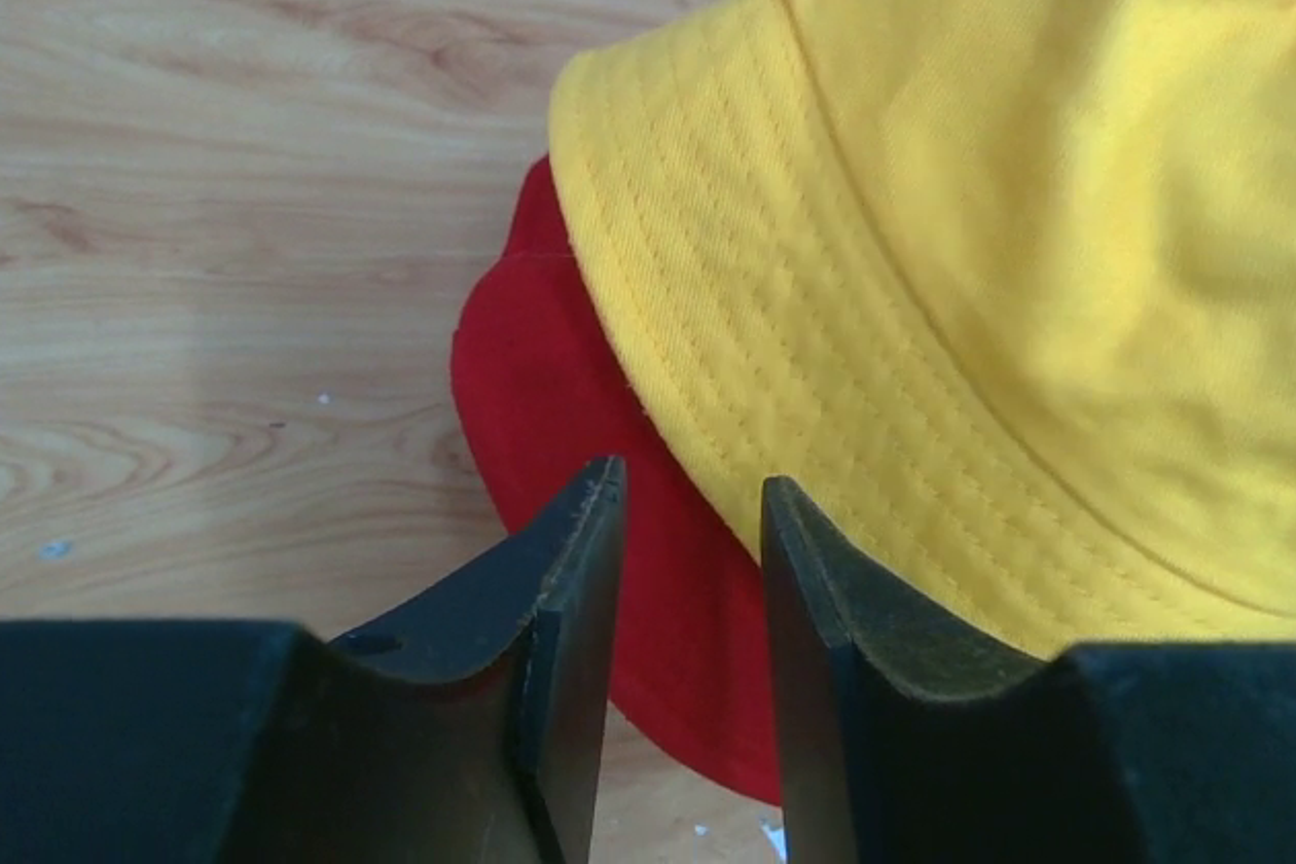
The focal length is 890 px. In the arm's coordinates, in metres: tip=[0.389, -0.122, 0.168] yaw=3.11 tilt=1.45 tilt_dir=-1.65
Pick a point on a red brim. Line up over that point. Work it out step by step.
Red brim: at (550, 412)
Where the gripper would land: (688, 493)
Gap right in the image ≈ -0.021 m
Gap up in the image ≈ 0.023 m
Image right, in the arm's axes = (cos(yaw), sin(yaw)) = (cos(3.11), sin(3.11)) = (-1.000, 0.032)
Image up, in the arm's axes = (-sin(yaw), cos(yaw)) = (-0.032, -1.000)
Move = gap right · image right + gap up · image up = -0.021 · (-1.000, 0.032) + 0.023 · (-0.032, -1.000) = (0.020, -0.024) m
Goal = tip + move = (0.389, -0.122) + (0.020, -0.024) = (0.409, -0.146) m
Length of the move = √(0.020² + (-0.024)²) = 0.031 m
Lined up already (within 0.02 m)? 0.031 ≥ 0.02, so no
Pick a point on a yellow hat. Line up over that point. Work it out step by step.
Yellow hat: at (1060, 204)
Where the gripper would land: (688, 493)
Gap right in the image ≈ 0.035 m
Gap up in the image ≈ 0.030 m
Image right, in the arm's axes = (cos(yaw), sin(yaw)) = (cos(3.11), sin(3.11)) = (-1.000, 0.032)
Image up, in the arm's axes = (-sin(yaw), cos(yaw)) = (-0.032, -1.000)
Move = gap right · image right + gap up · image up = 0.035 · (-1.000, 0.032) + 0.030 · (-0.032, -1.000) = (-0.036, -0.029) m
Goal = tip + move = (0.389, -0.122) + (-0.036, -0.029) = (0.353, -0.151) m
Length of the move = √((-0.036)² + (-0.029)²) = 0.046 m
Lined up already (within 0.02 m)? 0.046 ≥ 0.02, so no
